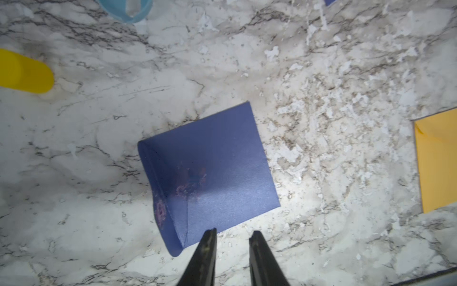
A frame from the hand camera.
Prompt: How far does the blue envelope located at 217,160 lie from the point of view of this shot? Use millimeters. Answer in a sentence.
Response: Relative to the camera, the blue envelope located at 217,160 sits at a depth of 163 millimetres.

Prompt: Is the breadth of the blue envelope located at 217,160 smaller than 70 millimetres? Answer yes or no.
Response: no

